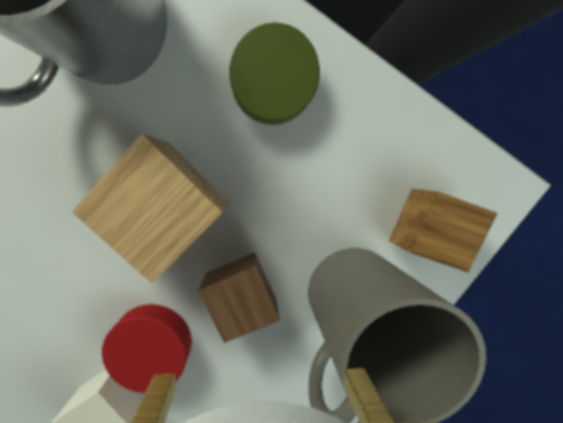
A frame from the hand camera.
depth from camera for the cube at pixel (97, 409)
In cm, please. Roughly 22.5cm.
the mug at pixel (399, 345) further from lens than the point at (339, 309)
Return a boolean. True
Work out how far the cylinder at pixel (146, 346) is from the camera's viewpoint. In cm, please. It's 24.1cm away.
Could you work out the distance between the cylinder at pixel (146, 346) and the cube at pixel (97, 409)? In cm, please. Just about 5.4cm.
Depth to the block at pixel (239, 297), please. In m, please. Around 0.228m.
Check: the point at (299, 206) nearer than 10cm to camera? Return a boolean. False
